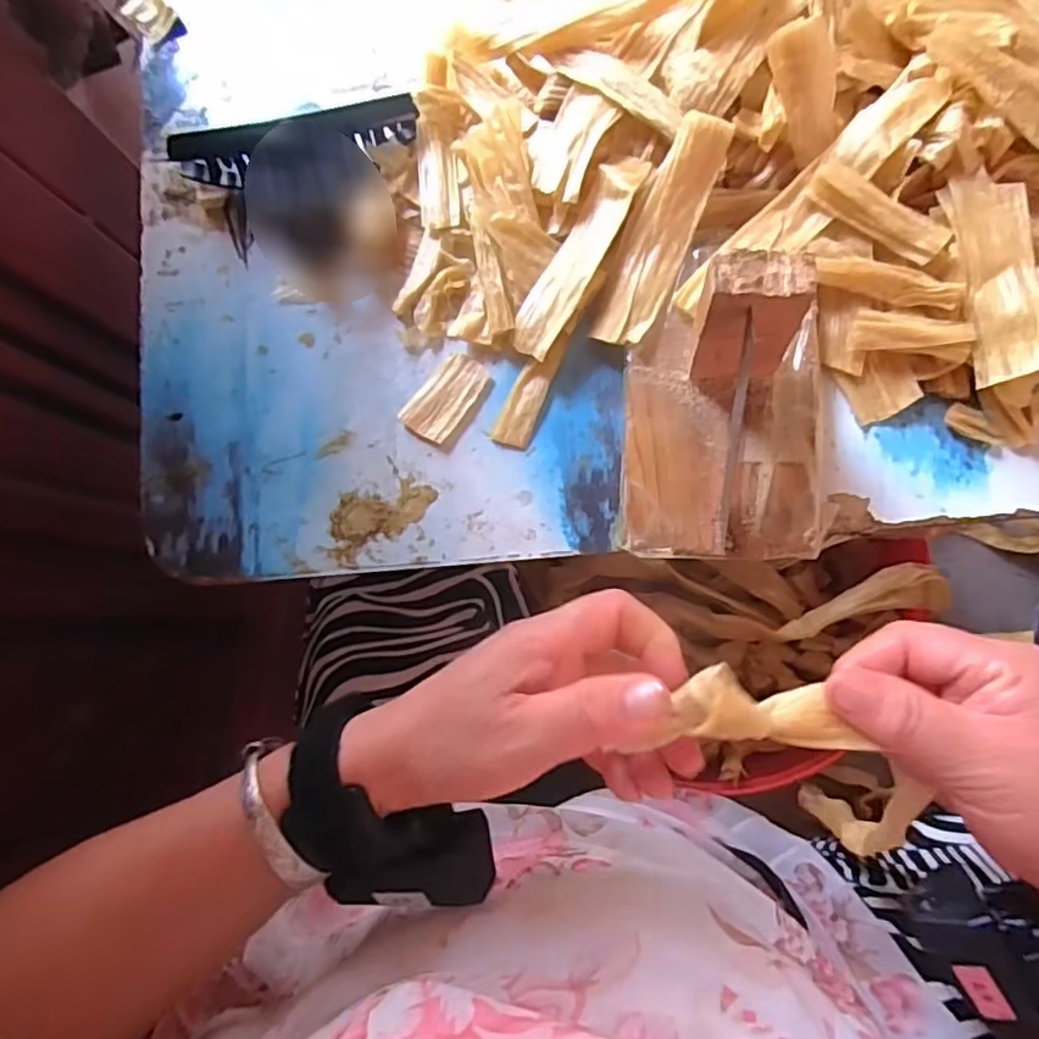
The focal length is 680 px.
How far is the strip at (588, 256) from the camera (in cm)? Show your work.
Opposite edges: (632, 157), (524, 354)
Actual size ~ 10.7 cm
Size in the image = sqrt((632 - 524)**2 + (354 - 157)**2) = 225 px
Depth = focal length * actual size / size in the image = 680 * 10.7 / 225 = 32.3 cm
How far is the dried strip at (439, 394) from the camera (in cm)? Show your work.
Opposite edges: (477, 359), (418, 437)
Actual size ~ 4.9 cm
Size in the image = sqrt((477 - 418)**2 + (437 - 359)**2) = 98 px
Depth = focal length * actual size / size in the image = 680 * 4.9 / 98 = 34.0 cm
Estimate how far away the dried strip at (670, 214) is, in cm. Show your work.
Opposite edges: (710, 114), (614, 344)
Actual size ~ 11.6 cm
Size in the image = sqrt((710 - 614)**2 + (344 - 114)**2) = 249 px
Depth = focal length * actual size / size in the image = 680 * 11.6 / 249 = 31.7 cm
